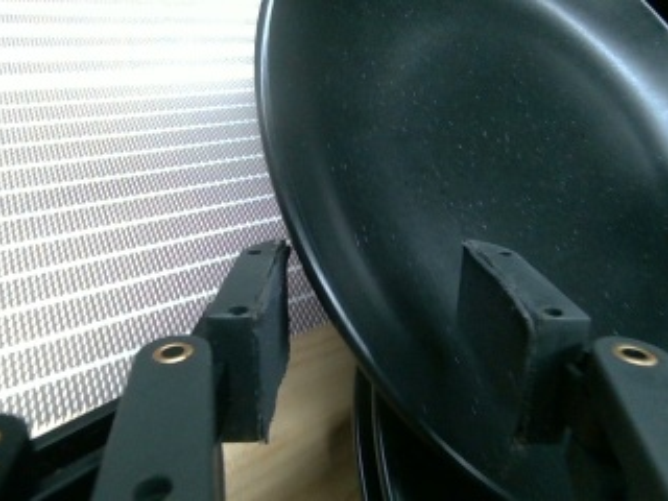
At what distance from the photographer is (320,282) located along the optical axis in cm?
8.8

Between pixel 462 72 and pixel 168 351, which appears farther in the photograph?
pixel 462 72

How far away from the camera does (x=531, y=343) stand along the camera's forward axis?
7.0 cm

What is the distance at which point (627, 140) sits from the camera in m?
0.197

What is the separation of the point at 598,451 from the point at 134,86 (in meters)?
0.227

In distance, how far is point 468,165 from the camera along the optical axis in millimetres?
165

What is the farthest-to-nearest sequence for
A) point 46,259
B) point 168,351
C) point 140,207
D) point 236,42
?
point 236,42, point 140,207, point 46,259, point 168,351

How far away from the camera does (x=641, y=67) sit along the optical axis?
20.2 centimetres

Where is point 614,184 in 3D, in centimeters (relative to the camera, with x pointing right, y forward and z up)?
(11.7, 18.9, 2.7)

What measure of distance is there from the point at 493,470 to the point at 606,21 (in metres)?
0.208

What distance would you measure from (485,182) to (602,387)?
0.371 feet

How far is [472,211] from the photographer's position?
155 mm

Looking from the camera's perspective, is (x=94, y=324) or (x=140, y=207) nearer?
(x=94, y=324)

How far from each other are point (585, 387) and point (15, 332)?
0.144 meters

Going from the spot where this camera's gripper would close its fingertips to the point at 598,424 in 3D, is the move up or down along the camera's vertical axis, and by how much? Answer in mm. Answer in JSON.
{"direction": "down", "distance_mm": 17}

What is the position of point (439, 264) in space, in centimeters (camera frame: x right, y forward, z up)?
(2.9, 12.6, -0.4)

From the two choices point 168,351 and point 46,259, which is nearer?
point 168,351

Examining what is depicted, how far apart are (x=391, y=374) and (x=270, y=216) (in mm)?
110

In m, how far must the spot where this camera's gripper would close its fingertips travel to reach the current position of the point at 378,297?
0.014

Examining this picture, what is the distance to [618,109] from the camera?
0.200m

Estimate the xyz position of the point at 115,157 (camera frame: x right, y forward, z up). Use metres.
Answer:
(-0.088, 0.182, 0.038)

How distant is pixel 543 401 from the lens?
0.072m

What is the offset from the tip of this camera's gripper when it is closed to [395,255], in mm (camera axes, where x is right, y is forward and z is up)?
(7, 3, 7)

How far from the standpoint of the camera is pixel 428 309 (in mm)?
108

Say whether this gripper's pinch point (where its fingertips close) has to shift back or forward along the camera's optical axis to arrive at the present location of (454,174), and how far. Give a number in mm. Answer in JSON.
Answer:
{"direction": "forward", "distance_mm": 47}

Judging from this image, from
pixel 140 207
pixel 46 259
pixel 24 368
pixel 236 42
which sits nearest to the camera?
pixel 24 368

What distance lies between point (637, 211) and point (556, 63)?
0.237 feet
